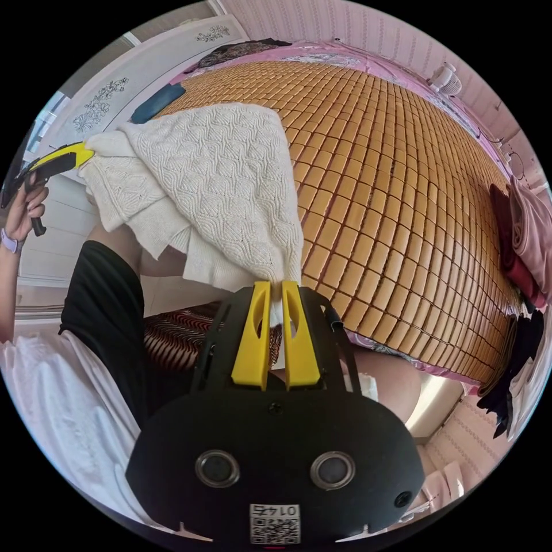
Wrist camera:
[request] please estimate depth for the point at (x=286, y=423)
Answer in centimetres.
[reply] approximately 3.9 centimetres
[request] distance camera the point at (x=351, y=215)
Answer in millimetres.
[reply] approximately 171 millimetres
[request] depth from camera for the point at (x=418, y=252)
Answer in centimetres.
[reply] approximately 15.6 centimetres
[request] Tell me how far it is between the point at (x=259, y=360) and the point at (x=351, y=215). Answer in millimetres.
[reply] approximately 182 millimetres
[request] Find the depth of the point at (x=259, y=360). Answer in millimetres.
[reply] approximately 65 millimetres
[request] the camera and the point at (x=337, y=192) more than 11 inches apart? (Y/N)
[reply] N
